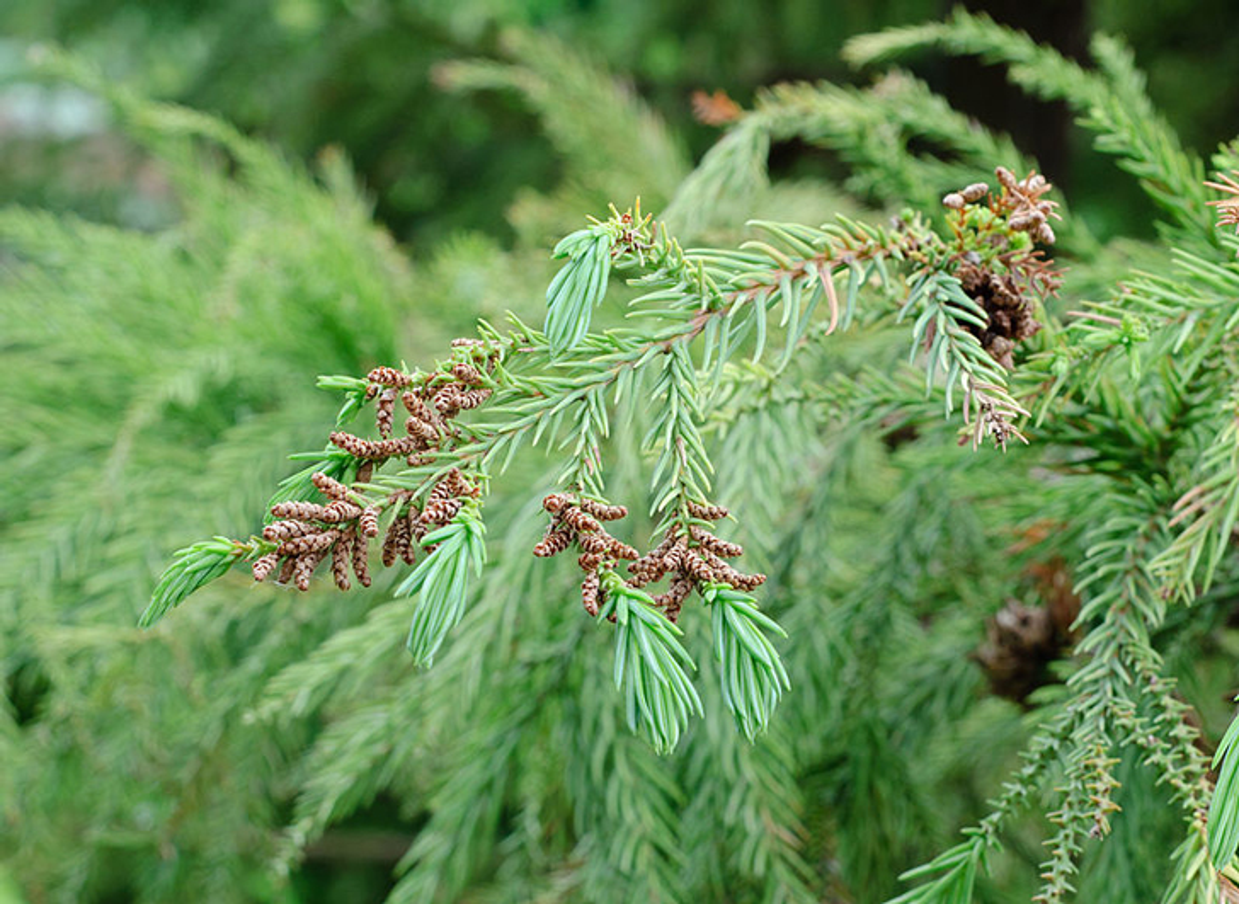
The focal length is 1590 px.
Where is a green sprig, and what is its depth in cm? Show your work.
Location: (649, 666)
Edges: (613, 572), (674, 748)
Size in pixels = √((674 - 613)² + (748 - 572)²) = 186 px
Actual size ≈ 2.3 cm
Distance = focal length × actual size / size in pixels = 1590 × 2.3 / 186 = 19.7 cm
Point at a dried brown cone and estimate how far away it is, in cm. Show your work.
Location: (998, 310)
Edges: (977, 264), (1013, 366)
Size in pixels = √((1013 - 977)² + (366 - 264)²) = 108 px
Actual size ≈ 1.6 cm
Distance = focal length × actual size / size in pixels = 1590 × 1.6 / 108 = 23.6 cm
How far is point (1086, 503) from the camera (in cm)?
29.6
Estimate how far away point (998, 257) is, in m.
0.23
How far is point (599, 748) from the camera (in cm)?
29.9
